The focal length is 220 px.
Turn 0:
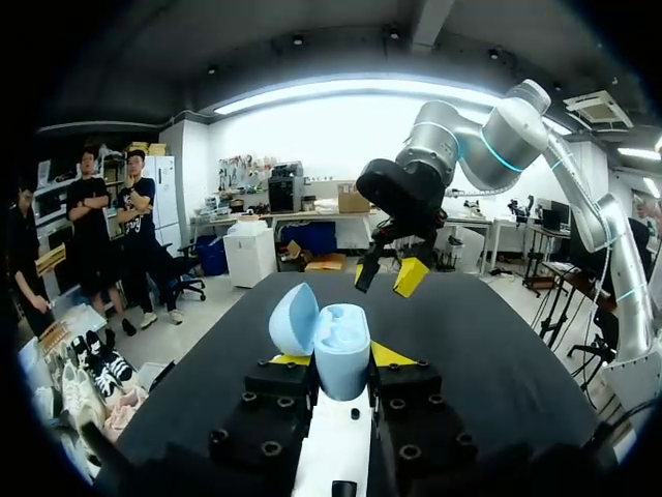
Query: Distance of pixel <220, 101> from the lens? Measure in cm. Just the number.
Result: 232
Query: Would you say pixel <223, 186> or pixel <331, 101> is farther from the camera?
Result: pixel <223, 186>
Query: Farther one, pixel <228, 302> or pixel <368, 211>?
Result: pixel <368, 211>
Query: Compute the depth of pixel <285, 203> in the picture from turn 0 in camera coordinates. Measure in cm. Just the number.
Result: 261
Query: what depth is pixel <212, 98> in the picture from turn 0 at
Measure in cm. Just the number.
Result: 215
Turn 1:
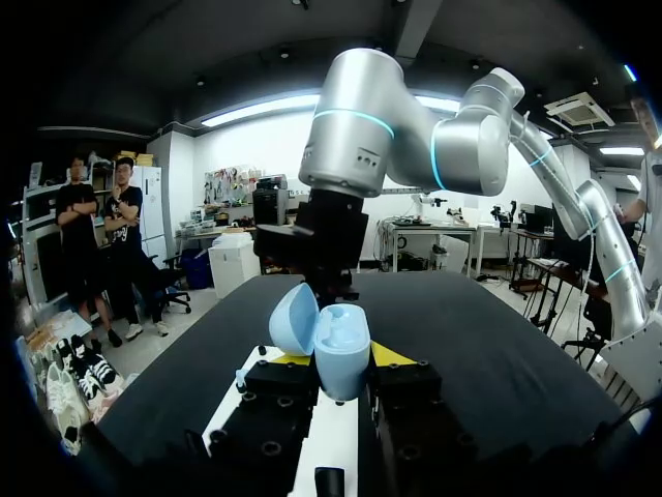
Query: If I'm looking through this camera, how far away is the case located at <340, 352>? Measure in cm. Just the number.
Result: 9
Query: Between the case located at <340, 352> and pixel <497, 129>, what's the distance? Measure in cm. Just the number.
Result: 27
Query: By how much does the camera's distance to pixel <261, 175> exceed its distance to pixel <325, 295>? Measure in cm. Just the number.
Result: 270
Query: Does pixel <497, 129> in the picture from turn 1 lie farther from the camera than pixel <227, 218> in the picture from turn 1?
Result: no
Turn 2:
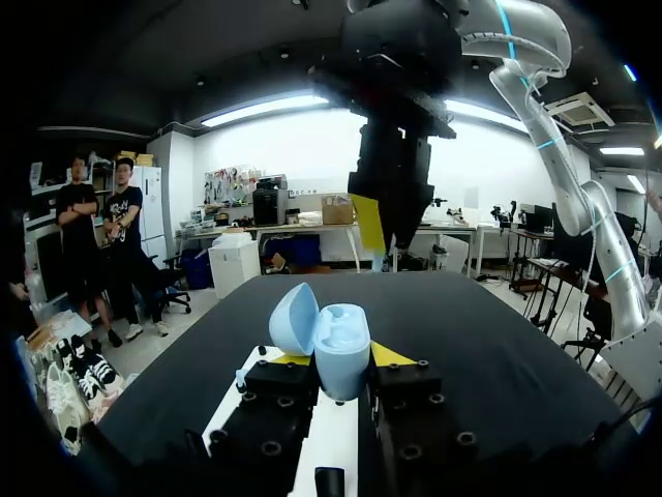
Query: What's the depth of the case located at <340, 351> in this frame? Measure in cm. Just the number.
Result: 9
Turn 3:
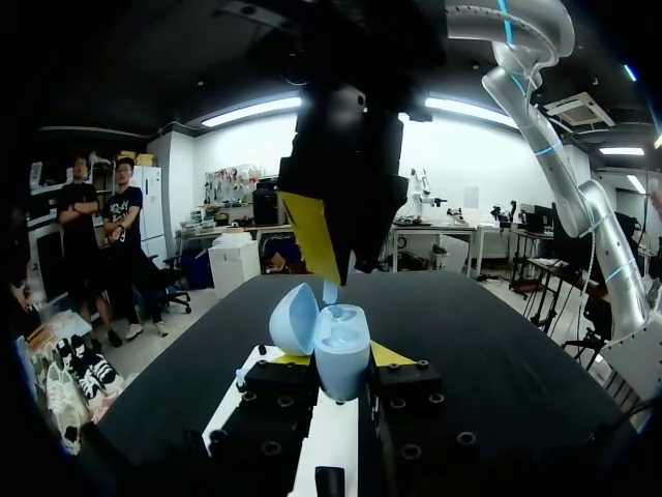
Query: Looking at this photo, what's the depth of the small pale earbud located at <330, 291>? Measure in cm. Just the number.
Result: 10
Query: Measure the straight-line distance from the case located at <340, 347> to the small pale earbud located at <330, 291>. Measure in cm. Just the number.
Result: 3
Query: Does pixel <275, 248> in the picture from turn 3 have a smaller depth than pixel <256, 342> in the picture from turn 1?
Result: no
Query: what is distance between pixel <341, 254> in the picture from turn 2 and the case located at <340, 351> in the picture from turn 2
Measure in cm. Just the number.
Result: 311
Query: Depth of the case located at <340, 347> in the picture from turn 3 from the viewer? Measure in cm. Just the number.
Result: 9
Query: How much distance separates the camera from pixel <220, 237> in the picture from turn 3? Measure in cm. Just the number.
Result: 204
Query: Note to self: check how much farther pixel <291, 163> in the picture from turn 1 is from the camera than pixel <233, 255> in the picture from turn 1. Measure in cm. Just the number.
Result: 92
